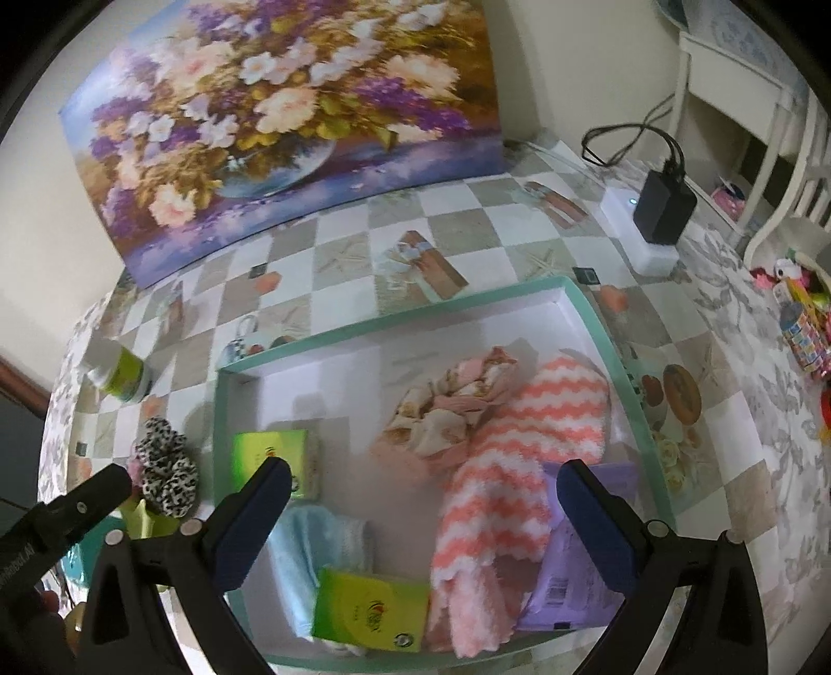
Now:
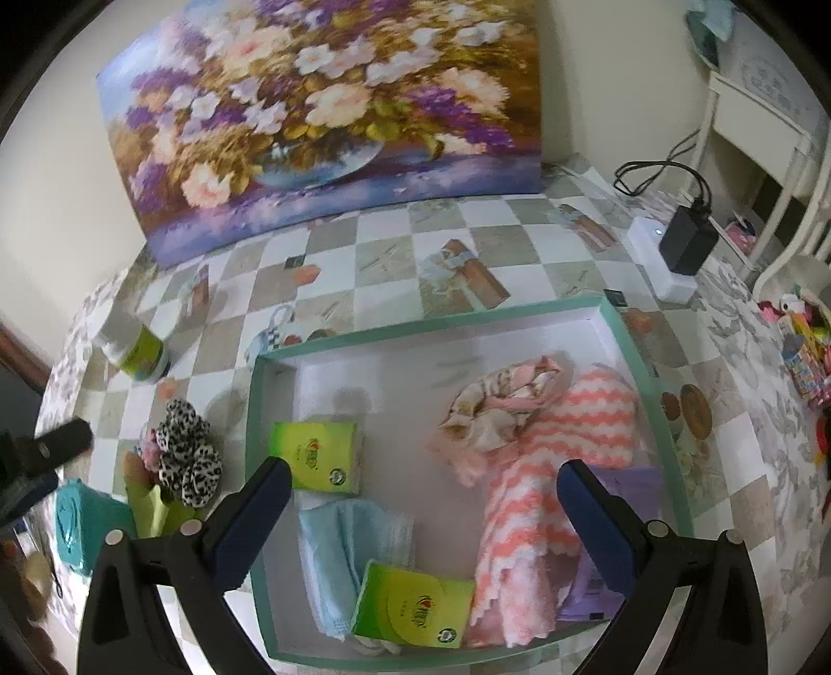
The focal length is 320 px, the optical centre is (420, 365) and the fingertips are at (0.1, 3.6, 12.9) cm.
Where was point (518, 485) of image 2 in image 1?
[460, 491]
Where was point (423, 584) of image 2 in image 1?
[374, 590]
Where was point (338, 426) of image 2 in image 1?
[292, 434]
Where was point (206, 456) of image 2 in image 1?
[183, 469]
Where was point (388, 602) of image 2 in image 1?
[341, 607]
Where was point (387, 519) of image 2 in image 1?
[339, 525]
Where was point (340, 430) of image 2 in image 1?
[293, 438]
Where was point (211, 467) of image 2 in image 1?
[187, 479]
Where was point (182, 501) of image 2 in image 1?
[164, 513]
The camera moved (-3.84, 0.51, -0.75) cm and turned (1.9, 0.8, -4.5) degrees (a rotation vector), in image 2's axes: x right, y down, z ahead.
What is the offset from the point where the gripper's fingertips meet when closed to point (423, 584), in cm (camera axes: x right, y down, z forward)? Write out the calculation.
Same point in image 1: (374, 590)
Lens distortion: too large to triangulate
Depth by eye ≈ 14.5 cm
Right of the camera ≈ 0.1 cm
Down from the camera ≈ 12.0 cm
Offset = (right, down, depth) − fingertips = (0.1, 12.0, 14.5) − (0.1, 3.6, 12.9) = (0.0, 8.4, 1.6) cm
Between the fingers? no
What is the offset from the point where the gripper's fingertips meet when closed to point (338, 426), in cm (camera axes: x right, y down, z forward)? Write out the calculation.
Same point in image 1: (292, 434)
Lens distortion: too large to triangulate
Depth by eye ≈ 20.2 cm
Right of the camera ≈ -5.4 cm
Down from the camera ≈ 4.0 cm
Offset = (right, down, depth) − fingertips = (-5.4, 4.0, 20.2) − (0.1, 3.6, 12.9) = (-5.5, 0.4, 7.3) cm
Between the fingers? no
